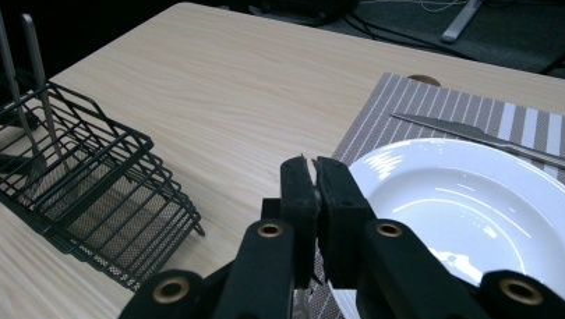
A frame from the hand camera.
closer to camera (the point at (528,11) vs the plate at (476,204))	The plate at (476,204)
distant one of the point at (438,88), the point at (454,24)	The point at (454,24)
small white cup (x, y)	Small white cup not visible
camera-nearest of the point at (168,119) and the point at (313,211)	The point at (313,211)
